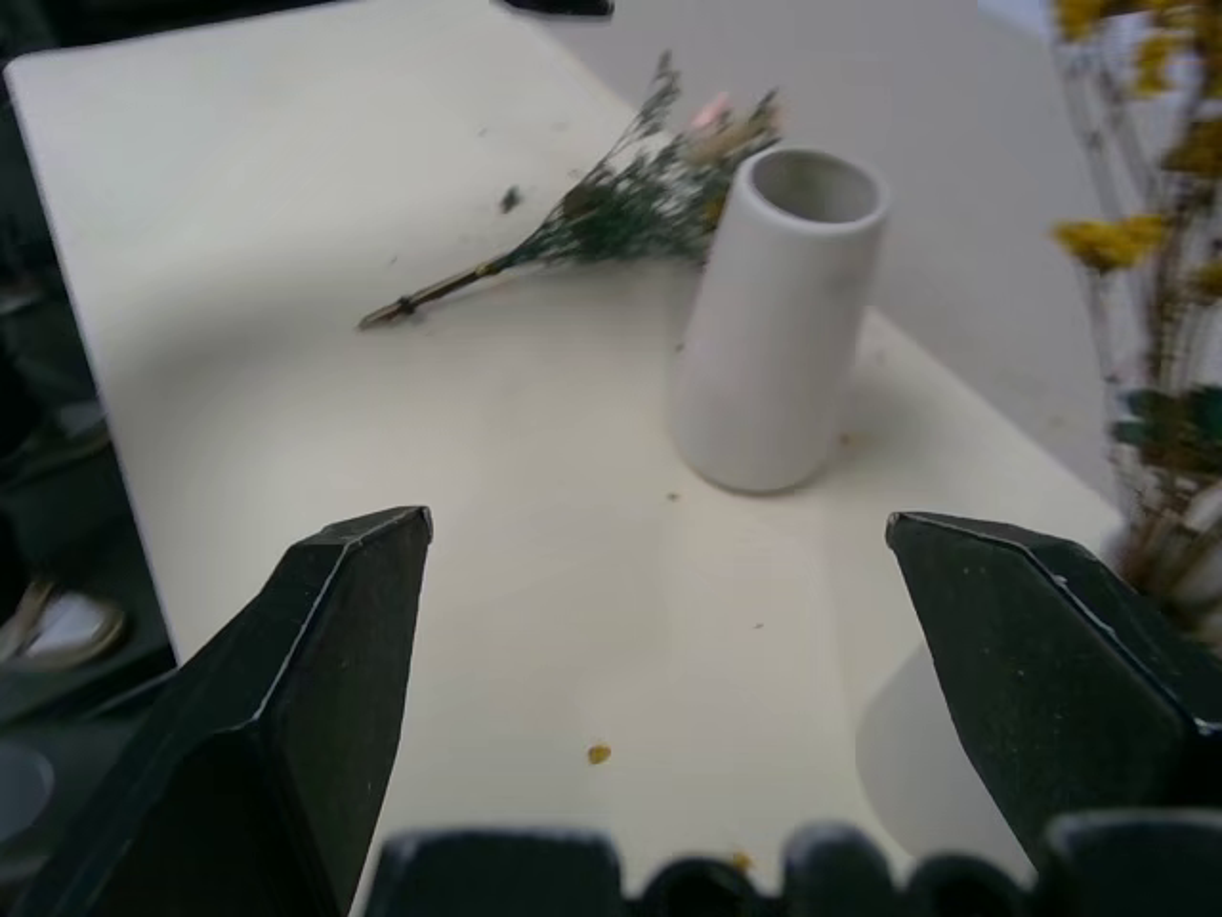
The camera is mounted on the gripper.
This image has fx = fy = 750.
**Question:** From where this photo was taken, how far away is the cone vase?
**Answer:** The range from the camera to the cone vase is 29.9 cm.

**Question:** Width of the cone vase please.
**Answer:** The span of the cone vase from edge to edge is 7.0 cm.

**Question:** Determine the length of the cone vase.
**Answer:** Lengthwise, the cone vase comes in at around 15.3 cm.

